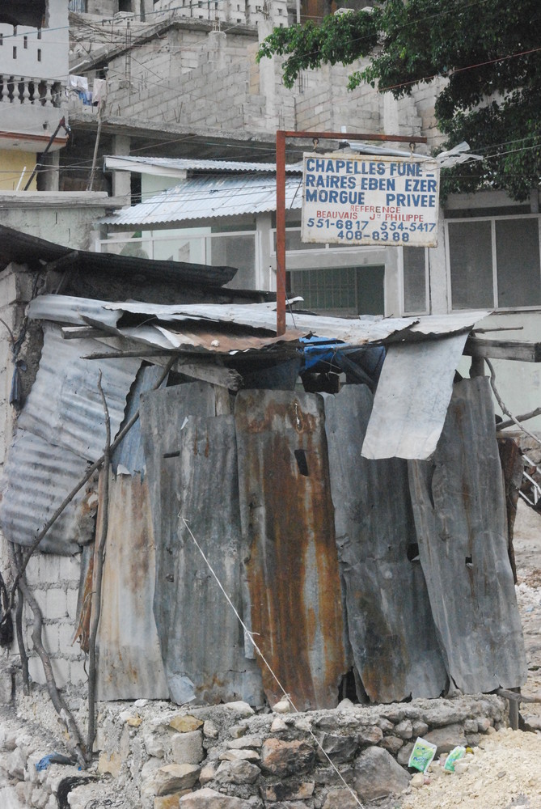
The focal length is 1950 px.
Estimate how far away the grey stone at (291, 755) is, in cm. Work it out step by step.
Edge pixels: (261, 757), (315, 757)
Actual size: about 30.6 cm
Size in the image = 315 - 261 = 54 px
Depth = focal length * actual size / size in the image = 1950 * 30.6 / 54 = 1105.0 cm
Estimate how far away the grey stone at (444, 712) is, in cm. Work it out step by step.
Edge pixels: (423, 719), (470, 709)
Actual size: about 29.0 cm
Size in the image = sqrt((470 - 423)^2 + (719 - 709)^2) = 48 px
Depth = focal length * actual size / size in the image = 1950 * 29.0 / 48 = 1178.1 cm
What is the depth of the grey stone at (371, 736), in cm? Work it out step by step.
Edge pixels: (357, 735), (383, 735)
Actual size: about 15.0 cm
Size in the image = 383 - 357 = 26 px
Depth = focal length * actual size / size in the image = 1950 * 15.0 / 26 = 1125.0 cm
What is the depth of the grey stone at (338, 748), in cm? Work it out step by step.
Edge pixels: (317, 748), (358, 748)
Actual size: about 23.6 cm
Size in the image = 358 - 317 = 41 px
Depth = focal length * actual size / size in the image = 1950 * 23.6 / 41 = 1122.4 cm
